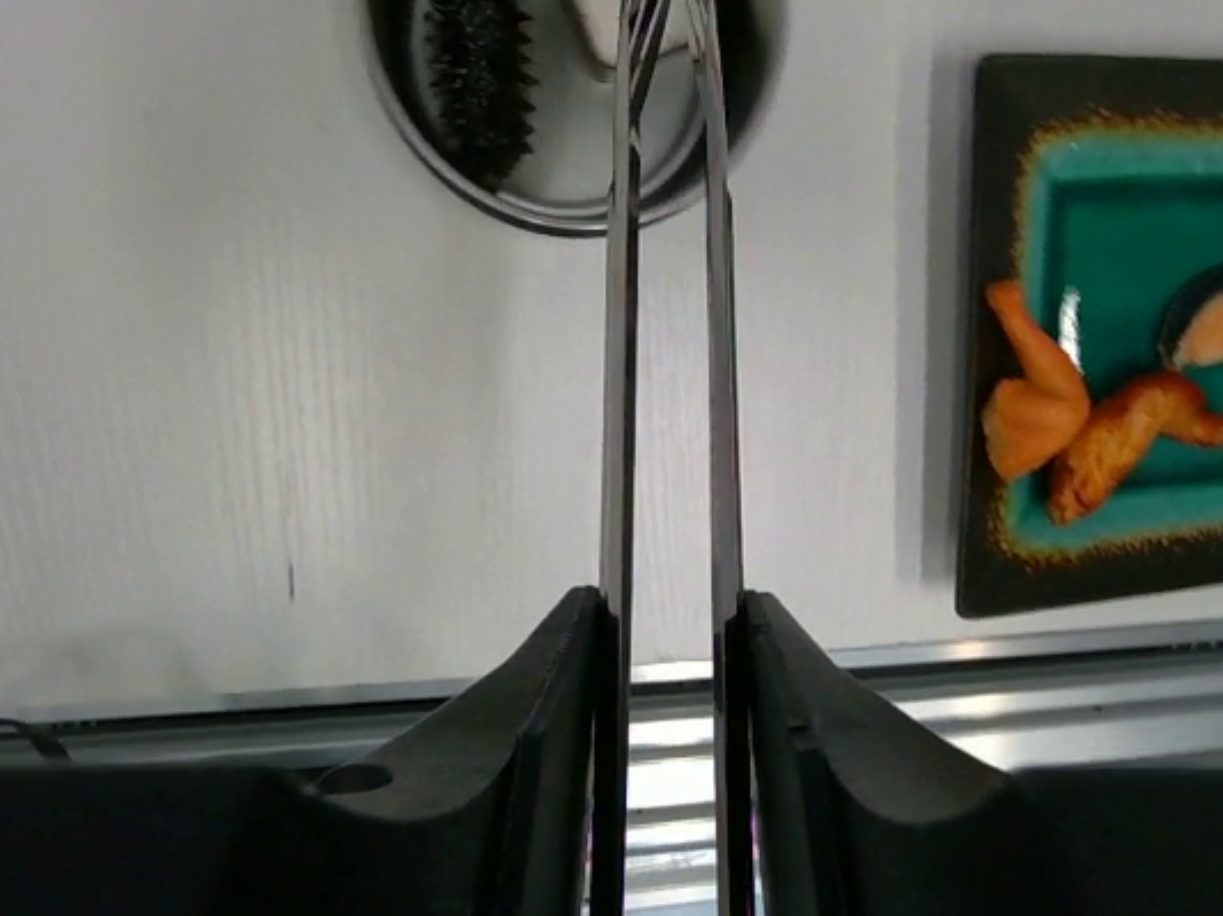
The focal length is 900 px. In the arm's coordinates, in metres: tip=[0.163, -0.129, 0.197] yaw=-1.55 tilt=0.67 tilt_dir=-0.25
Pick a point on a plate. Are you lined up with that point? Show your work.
Plate: pixel (1127, 175)
Where the gripper would land, going straight down: (577, 441)
Gap right in the image ≈ 0.207 m
Gap up in the image ≈ 0.100 m
Image right, in the arm's axes = (cos(yaw), sin(yaw)) = (cos(-1.55), sin(-1.55)) = (0.021, -1.000)
Image up, in the arm's axes = (-sin(yaw), cos(yaw)) = (1.000, 0.021)
Move = gap right × image right + gap up × image up = 0.207 × (0.021, -1.000) + 0.100 × (1.000, 0.021) = (0.104, -0.205) m
New position = tip + move = (0.163, -0.129) + (0.104, -0.205) = (0.267, -0.334) m
Length of the move = √(0.104² + (-0.205)²) = 0.230 m
Lined up (within 0.02 m)? 0.230 ≥ 0.02, so no
